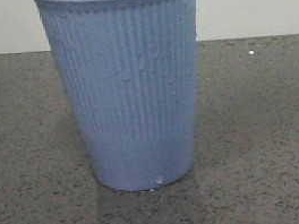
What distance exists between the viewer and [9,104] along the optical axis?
460mm

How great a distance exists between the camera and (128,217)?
28.0 centimetres

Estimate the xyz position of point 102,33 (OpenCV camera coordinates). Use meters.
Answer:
(-0.021, -0.035, 0.256)

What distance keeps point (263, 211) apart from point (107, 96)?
95 mm

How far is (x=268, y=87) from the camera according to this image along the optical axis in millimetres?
425

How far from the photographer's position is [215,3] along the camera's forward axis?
0.540 metres

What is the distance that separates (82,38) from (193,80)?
6.5 centimetres

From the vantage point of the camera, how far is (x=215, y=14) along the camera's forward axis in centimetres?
54.4

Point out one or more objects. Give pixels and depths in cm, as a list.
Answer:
- cup (127, 77): 26.6 cm

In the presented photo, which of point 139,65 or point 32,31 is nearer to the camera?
point 139,65

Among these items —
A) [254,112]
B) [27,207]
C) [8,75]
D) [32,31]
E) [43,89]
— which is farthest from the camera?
[32,31]

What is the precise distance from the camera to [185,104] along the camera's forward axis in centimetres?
29.0

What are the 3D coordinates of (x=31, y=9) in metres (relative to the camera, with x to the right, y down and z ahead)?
(-0.114, -0.100, 0.570)

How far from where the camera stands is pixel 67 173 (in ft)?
1.100

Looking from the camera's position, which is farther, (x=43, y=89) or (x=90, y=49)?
(x=43, y=89)

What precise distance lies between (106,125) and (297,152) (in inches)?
4.60

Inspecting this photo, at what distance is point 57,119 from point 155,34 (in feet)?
0.588

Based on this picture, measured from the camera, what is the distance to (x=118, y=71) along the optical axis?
0.868 ft
